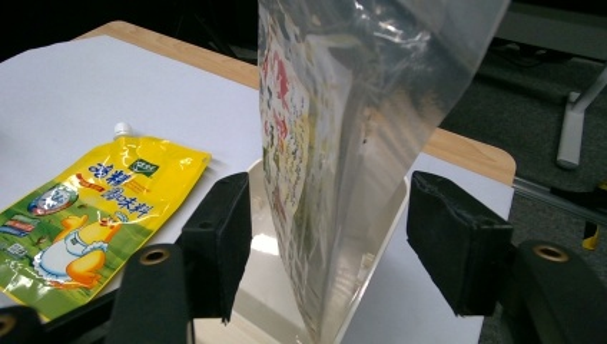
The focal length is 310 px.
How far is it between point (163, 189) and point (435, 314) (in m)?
0.29

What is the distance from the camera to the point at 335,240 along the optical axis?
117mm

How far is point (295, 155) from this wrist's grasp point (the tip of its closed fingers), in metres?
0.03

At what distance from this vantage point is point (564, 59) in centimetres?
165.7

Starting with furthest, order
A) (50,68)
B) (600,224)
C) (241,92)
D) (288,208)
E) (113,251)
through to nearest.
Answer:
(600,224), (50,68), (241,92), (113,251), (288,208)

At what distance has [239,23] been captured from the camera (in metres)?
1.64

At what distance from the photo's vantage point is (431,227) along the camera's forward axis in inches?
3.41

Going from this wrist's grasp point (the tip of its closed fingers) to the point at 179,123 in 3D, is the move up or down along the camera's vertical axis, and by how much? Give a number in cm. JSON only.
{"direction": "up", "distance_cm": 7.1}

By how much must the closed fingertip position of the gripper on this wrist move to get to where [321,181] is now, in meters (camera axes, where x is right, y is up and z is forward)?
(-0.002, 0.003, 0.002)

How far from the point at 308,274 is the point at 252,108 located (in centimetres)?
32.8

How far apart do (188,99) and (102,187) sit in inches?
6.83

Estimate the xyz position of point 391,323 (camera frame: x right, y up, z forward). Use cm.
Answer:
(7.3, -12.4, 25.4)

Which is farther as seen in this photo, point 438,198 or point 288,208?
point 288,208

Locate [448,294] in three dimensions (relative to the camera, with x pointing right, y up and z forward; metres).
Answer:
(0.037, -0.032, 0.080)

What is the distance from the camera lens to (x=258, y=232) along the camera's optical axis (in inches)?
12.07

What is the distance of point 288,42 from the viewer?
0.387ft

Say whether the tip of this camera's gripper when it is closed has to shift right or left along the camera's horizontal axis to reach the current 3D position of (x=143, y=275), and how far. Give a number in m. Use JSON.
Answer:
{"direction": "left", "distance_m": 0.040}

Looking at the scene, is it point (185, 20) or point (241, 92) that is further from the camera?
point (185, 20)

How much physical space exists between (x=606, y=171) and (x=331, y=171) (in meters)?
1.61

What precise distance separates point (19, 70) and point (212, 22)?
1248 millimetres

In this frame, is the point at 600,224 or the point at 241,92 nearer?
the point at 241,92

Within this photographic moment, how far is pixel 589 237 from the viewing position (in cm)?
101.2

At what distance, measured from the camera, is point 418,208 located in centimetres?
9.3

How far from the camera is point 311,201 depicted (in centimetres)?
12.5

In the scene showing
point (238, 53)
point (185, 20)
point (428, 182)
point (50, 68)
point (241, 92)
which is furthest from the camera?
point (238, 53)

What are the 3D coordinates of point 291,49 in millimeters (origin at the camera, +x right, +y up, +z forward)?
(-4, 46, 117)

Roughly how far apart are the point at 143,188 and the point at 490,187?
37.8cm
